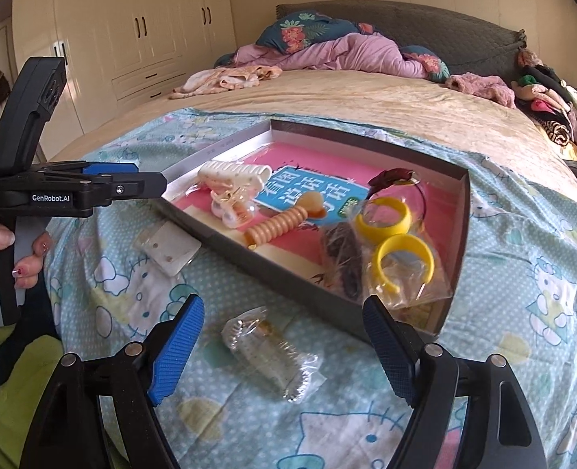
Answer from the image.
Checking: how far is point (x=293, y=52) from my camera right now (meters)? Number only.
1.19

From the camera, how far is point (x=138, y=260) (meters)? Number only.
0.22

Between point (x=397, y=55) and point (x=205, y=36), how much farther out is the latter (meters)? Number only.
0.88

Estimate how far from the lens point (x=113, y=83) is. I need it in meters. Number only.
1.44

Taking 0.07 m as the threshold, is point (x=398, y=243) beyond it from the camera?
yes

